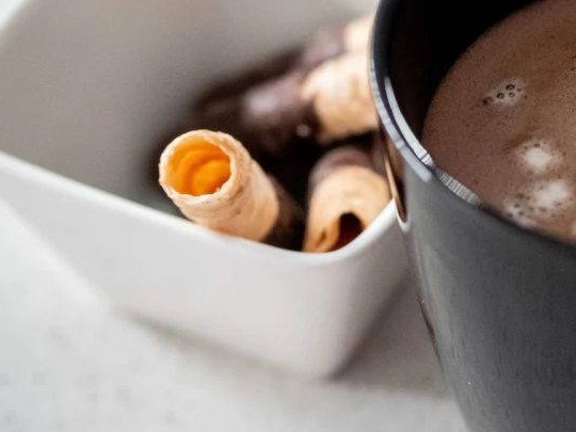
| measured depth of the chocolate-coated wafer roll at (x=299, y=108) (inches) | 14.1 |
| the spot at (x=31, y=132) depth (inches) | 13.5 |
| the spot at (x=523, y=166)-the spot at (x=255, y=353) closer to camera | spot at (x=523, y=166) |
| the chocolate-coated wafer roll at (x=299, y=108) / the spot at (x=105, y=56) distance (inches) | 1.7 |
| the spot at (x=105, y=56) z-depth (inches) | 14.5 |
| estimated 3D distance, the spot at (x=255, y=353) to the spot at (x=523, y=166) (inches) | 3.6 |
